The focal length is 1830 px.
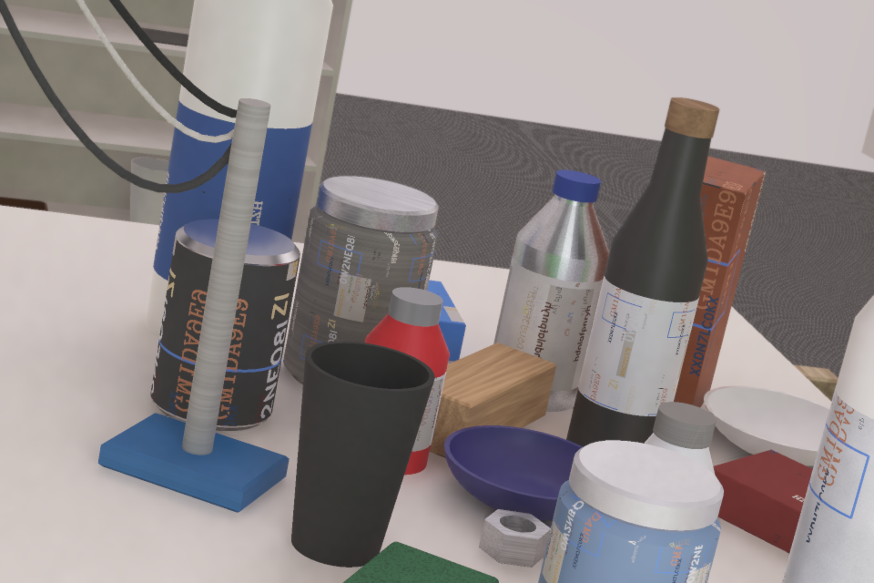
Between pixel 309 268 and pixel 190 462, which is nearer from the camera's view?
pixel 190 462

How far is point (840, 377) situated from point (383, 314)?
0.353 metres

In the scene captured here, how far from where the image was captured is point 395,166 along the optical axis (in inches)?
192.27

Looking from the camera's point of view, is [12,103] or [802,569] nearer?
[802,569]

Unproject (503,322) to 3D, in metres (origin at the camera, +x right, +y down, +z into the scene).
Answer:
(0.044, 0.021, 1.219)

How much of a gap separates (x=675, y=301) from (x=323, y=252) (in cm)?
22.1

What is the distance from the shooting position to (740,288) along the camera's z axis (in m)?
4.384

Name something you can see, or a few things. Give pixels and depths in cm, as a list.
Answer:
- cup (354,447): 91.3 cm

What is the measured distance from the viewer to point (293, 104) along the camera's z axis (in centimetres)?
116.3

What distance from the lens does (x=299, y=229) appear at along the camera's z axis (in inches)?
112.80

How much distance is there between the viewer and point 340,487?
922mm

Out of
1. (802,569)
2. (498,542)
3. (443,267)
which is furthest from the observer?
(443,267)

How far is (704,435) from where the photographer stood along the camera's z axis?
0.921m

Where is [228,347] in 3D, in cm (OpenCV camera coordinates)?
(-11.3, 3.0, 98.9)

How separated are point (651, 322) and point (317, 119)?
1764mm

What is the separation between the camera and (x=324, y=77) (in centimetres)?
280.1

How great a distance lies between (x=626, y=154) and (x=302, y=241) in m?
2.905

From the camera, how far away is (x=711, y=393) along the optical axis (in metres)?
1.245
